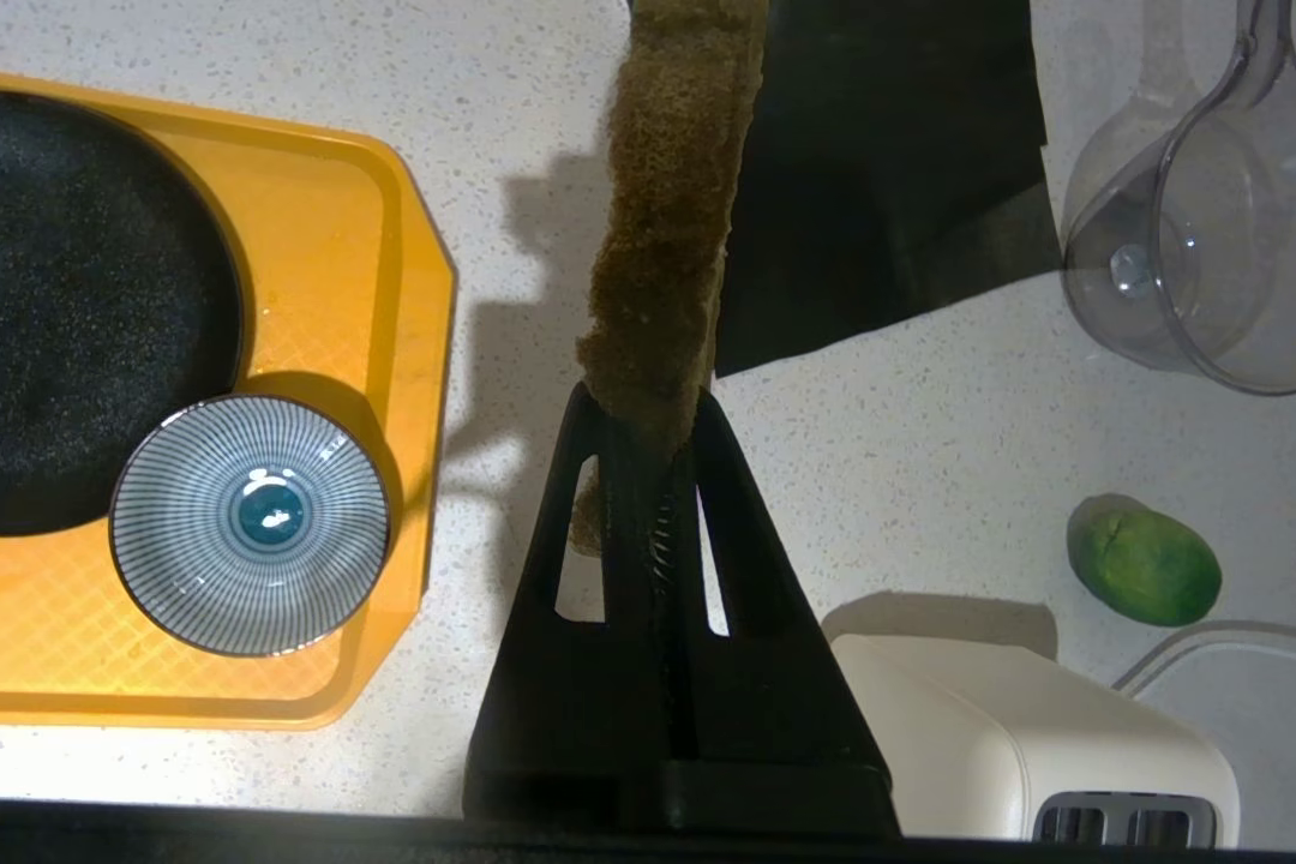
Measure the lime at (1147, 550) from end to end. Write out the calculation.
Physical size ≈ 6.3 cm
Opposite edges: (1117, 612), (1165, 515)
Size in the image = √((1165 − 1117)² + (612 − 515)²) = 108 px
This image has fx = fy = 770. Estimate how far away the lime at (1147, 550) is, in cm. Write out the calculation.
Depth = focal length × physical size / size in the image = 770 × 6.3 / 108 = 44.9 cm
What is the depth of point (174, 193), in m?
0.36
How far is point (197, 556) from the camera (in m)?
0.36
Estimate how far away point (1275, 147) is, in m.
0.45
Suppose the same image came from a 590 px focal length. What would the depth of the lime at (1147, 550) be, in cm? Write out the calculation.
Depth = focal length × physical size / size in the image = 590 × 6.3 / 108 = 34.4 cm
